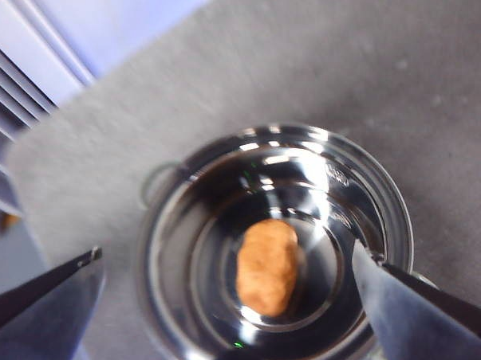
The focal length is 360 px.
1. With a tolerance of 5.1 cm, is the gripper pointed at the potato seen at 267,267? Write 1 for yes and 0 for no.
0
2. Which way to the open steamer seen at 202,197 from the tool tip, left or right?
Left for the open steamer seen at 202,197.
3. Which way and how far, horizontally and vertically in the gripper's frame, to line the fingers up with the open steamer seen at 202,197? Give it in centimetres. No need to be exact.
You'd move 3 cm to the left and 8 cm down.
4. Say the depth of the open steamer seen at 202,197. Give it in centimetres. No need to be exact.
I'd say 39 cm.
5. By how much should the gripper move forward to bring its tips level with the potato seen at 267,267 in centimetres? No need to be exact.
Close to 16 cm.
